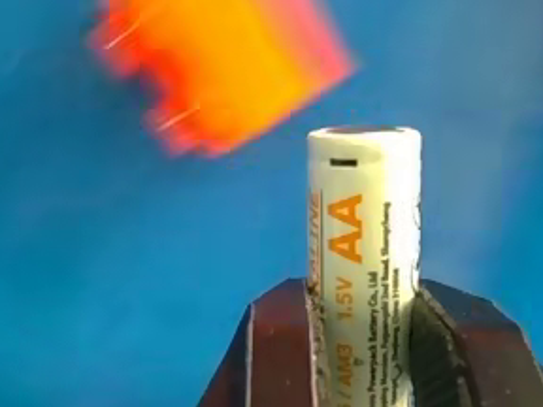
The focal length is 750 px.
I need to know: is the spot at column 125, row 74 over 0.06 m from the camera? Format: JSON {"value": true}
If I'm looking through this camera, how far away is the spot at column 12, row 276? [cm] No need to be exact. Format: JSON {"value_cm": 13}
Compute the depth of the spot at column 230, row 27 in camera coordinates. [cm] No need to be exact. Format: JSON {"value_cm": 13}
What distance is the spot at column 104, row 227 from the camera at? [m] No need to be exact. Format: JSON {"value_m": 0.13}
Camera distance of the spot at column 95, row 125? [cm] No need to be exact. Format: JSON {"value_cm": 13}
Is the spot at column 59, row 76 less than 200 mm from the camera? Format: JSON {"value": true}
